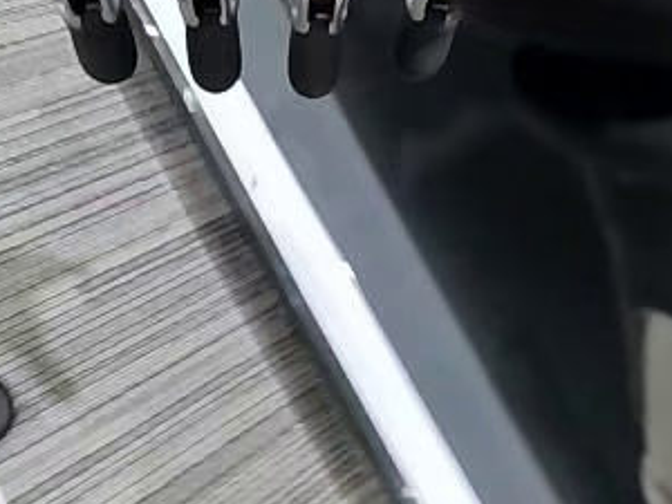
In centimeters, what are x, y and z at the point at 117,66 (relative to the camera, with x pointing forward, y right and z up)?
(18.2, -5.8, 4.9)

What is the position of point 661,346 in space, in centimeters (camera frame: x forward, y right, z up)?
(6.5, 3.0, -0.9)

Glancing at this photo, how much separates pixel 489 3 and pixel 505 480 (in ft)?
1.66

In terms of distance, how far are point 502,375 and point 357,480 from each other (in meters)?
0.18

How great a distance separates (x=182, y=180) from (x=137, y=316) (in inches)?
5.09

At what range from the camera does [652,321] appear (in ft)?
0.21

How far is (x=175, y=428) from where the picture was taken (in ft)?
1.89

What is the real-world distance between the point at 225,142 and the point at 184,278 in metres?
0.16

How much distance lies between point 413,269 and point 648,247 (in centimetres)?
46.8

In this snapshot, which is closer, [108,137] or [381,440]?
[381,440]

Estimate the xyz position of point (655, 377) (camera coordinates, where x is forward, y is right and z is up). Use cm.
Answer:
(6.9, 3.1, -1.2)

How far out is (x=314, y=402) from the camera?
0.63m

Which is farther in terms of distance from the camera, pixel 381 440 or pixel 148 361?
pixel 148 361

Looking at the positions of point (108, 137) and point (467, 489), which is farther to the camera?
point (108, 137)

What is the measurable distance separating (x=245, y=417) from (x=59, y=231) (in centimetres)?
22.1

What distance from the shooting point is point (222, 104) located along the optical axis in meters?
0.49

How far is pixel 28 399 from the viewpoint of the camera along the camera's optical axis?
53.3 centimetres

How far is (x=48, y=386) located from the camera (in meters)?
0.54

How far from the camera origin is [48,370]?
1.784 feet

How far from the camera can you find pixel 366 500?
0.63m

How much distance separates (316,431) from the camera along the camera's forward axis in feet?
2.06
